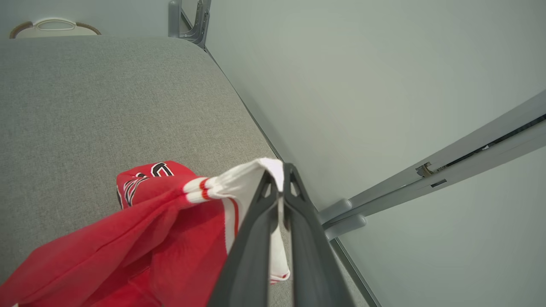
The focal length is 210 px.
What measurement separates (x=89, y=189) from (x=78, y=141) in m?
0.078

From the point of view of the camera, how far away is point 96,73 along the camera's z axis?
343mm

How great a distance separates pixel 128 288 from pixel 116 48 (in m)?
0.406

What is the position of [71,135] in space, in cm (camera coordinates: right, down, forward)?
(-28.4, -2.2, 28.8)

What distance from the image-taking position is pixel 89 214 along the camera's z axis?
246mm

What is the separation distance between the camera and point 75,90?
0.315 metres

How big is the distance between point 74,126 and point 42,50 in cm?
16.3

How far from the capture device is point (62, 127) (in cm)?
28.6

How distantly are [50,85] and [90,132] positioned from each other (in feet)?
0.333

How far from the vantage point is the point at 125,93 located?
0.349 metres

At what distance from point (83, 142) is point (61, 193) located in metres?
0.077

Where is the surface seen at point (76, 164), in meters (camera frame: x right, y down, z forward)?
(-0.267, 0.017, 0.276)

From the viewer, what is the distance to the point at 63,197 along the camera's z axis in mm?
249

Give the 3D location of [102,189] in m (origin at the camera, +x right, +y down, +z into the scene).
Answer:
(-0.222, 0.050, 0.269)

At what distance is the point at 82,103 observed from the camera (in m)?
0.311

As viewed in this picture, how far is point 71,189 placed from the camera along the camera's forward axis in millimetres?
258

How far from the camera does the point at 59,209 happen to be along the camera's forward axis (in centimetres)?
24.0

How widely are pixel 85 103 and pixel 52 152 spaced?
0.087 m
